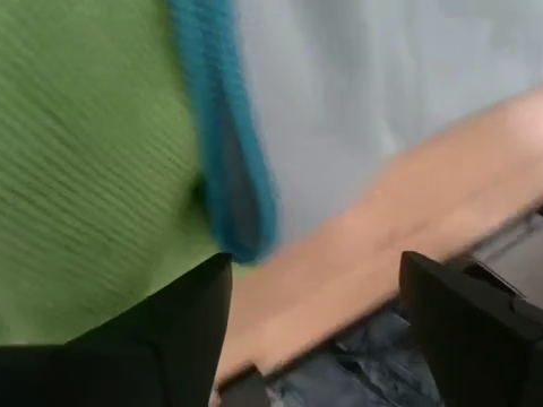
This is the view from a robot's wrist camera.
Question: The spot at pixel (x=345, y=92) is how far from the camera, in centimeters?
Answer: around 13.2 centimeters

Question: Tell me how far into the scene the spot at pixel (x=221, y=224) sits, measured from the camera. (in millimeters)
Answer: around 108 millimeters

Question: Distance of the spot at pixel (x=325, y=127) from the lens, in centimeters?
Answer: around 12.9 centimeters

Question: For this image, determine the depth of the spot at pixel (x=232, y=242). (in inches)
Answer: around 4.5 inches

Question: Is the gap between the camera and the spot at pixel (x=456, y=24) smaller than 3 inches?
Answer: no

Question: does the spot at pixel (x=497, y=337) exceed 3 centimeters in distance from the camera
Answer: yes

